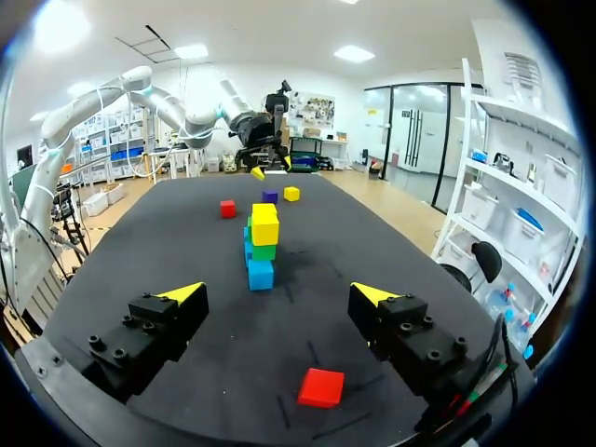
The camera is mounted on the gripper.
closer to camera (the spot at (410, 336) vs the spot at (155, 277)): the spot at (410, 336)
range to the spot at (235, 101): 50.5cm
range to the spot at (192, 206): 47.0cm
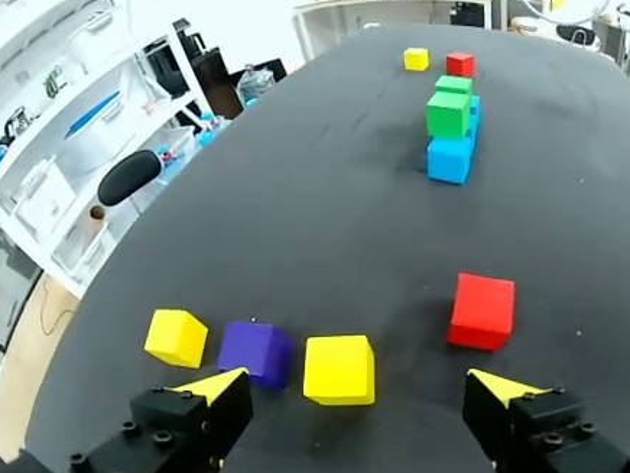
closer to camera (the purple cube at (256, 349) vs the red cube at (481, 310)): the red cube
range to the spot at (438, 120): 21.3cm
range to the spot at (353, 245): 21.6cm
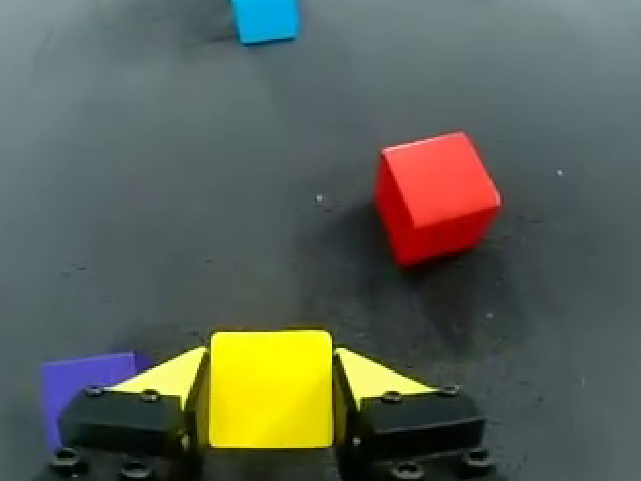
closer to camera (the loose yellow cube at (271, 394) vs the spot at (138, 277)): the loose yellow cube at (271, 394)
range to the purple cube at (64, 385): 9.9cm
range to the spot at (590, 21): 22.2cm
